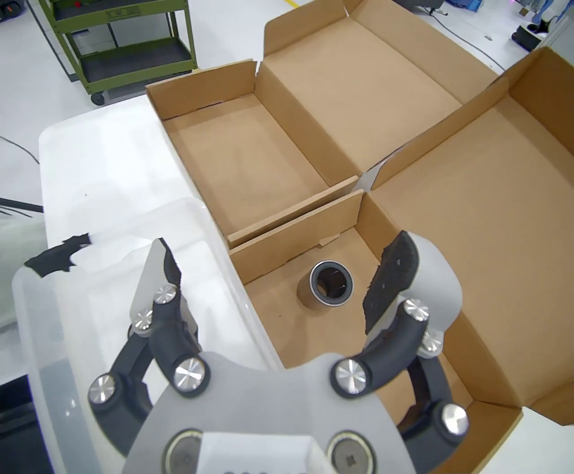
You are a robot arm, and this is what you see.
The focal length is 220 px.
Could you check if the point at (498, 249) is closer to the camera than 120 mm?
No.

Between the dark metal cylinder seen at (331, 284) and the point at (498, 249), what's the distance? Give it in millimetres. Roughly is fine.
~189 mm.

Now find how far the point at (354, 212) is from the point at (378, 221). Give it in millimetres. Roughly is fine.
~35 mm.

